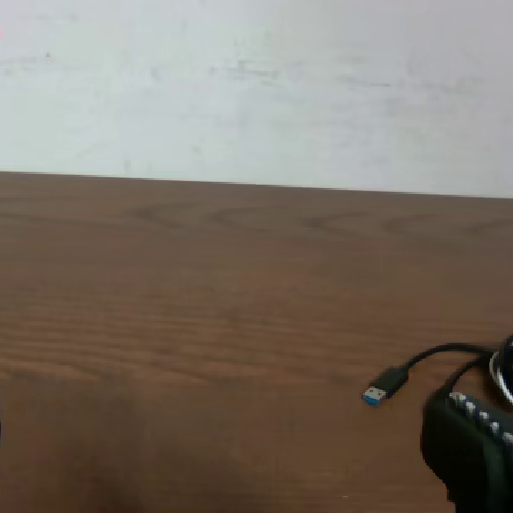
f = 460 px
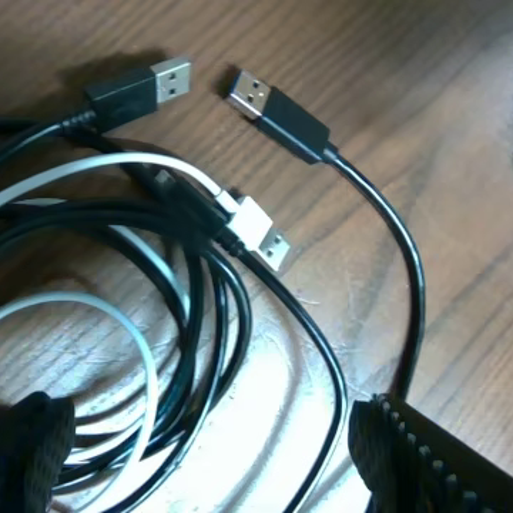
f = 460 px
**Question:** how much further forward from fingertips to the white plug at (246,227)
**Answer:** ~2.9 in

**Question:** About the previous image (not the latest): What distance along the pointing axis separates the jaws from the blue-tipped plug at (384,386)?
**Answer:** ~7.1 in

